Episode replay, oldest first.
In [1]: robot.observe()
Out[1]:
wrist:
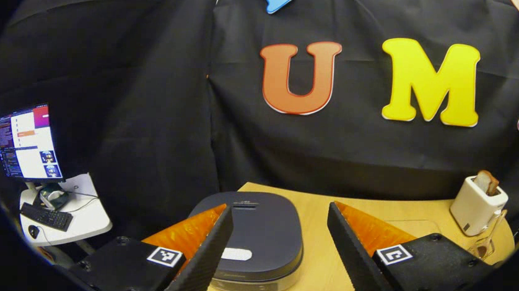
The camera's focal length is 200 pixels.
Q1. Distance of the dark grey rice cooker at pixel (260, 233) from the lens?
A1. about 28.7 centimeters

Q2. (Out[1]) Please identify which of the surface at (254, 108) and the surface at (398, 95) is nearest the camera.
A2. the surface at (398, 95)

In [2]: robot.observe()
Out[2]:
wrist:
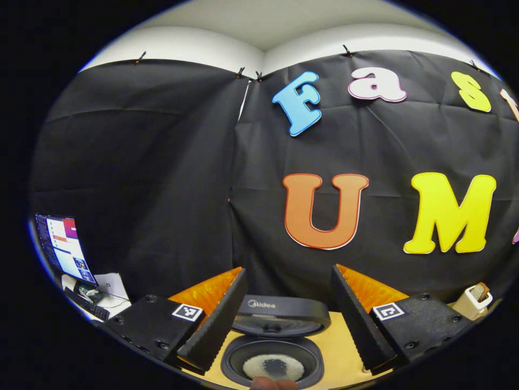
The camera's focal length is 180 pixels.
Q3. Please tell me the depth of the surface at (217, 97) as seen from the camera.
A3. about 70.4 centimeters

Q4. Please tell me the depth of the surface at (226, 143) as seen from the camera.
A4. about 75.4 centimeters

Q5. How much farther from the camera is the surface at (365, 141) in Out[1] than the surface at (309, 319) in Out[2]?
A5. 37.6 centimeters

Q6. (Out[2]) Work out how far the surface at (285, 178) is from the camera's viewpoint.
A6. about 63.7 centimeters

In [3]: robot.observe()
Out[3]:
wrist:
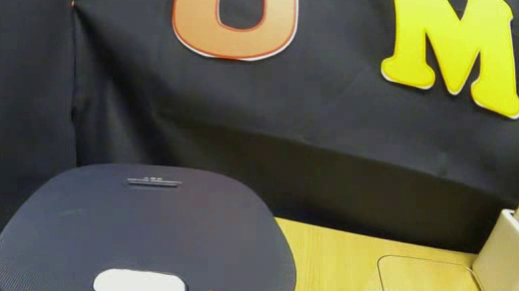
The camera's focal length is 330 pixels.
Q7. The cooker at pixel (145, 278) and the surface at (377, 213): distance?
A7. about 55.5 centimeters

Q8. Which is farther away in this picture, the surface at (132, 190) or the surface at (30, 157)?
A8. the surface at (30, 157)

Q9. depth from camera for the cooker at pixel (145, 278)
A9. about 16.1 centimeters

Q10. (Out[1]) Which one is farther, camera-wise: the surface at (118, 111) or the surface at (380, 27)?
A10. the surface at (118, 111)

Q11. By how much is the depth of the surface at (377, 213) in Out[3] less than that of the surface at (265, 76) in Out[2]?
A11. 13.7 centimeters

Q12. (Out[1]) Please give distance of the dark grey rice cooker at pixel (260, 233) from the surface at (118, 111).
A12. about 73.4 centimeters

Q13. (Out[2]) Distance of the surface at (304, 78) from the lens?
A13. about 58.1 centimeters

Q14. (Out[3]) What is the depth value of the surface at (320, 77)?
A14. about 57.7 centimeters

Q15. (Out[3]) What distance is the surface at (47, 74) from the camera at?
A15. about 61.6 centimeters

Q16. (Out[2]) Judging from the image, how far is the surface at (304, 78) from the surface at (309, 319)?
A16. about 89.3 centimeters

